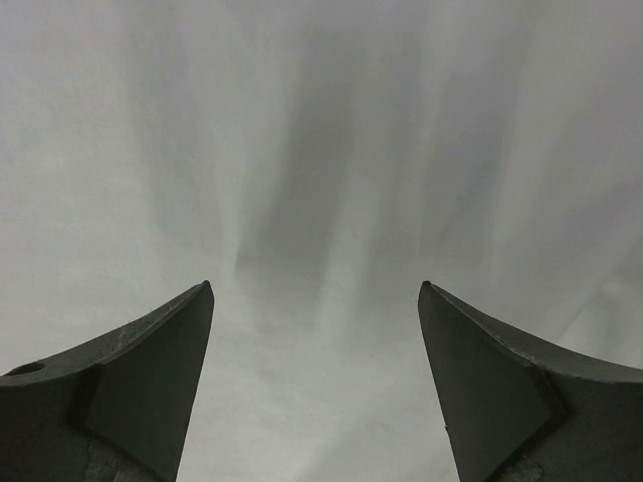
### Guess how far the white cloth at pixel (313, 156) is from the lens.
Roughly 0.152 meters

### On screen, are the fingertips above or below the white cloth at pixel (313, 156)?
Below

